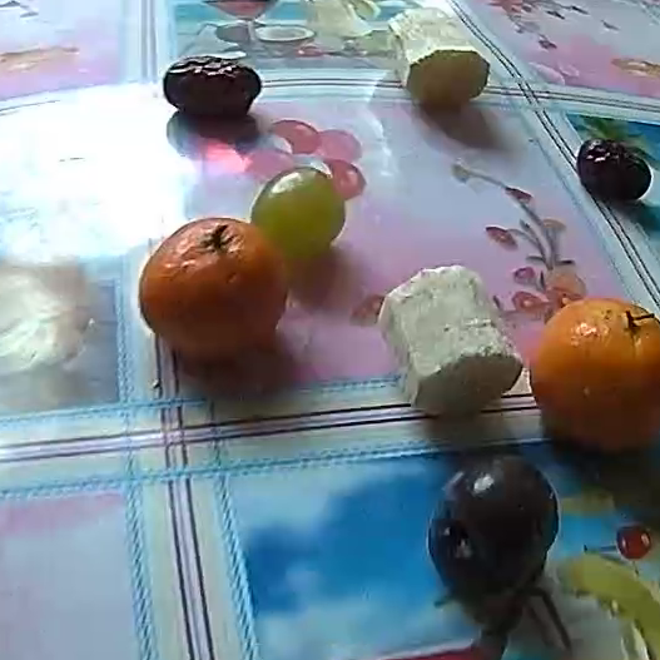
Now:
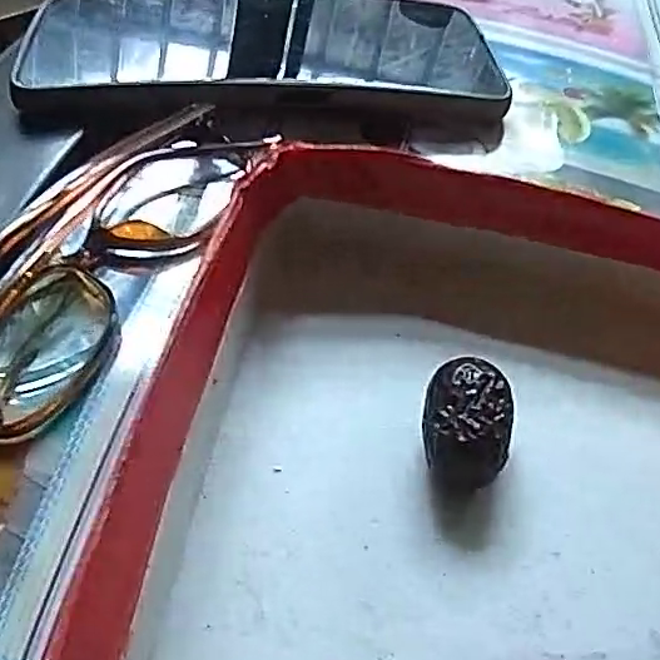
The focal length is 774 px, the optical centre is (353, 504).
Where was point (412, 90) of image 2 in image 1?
out of view
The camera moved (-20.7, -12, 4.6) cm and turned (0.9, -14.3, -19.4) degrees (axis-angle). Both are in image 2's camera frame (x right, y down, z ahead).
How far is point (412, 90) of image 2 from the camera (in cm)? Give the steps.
Match in image 1: out of view, so can't triangulate
Depth by eye ~ 21.7 cm
